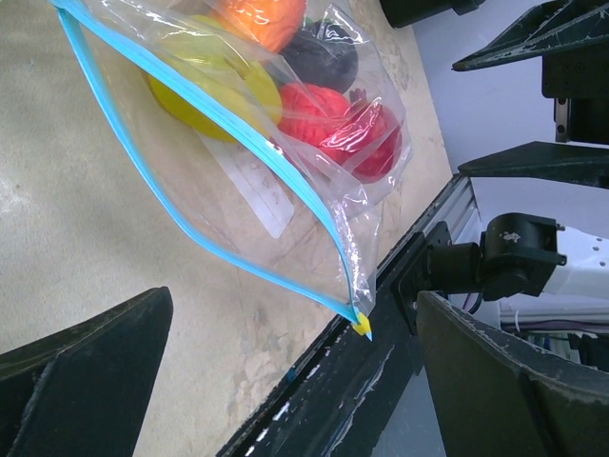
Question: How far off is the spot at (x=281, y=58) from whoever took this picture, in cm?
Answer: 26.9 cm

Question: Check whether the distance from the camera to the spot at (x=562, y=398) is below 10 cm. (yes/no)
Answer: Yes

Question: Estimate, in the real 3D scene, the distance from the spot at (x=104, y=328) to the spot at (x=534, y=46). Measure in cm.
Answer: 25.0 cm

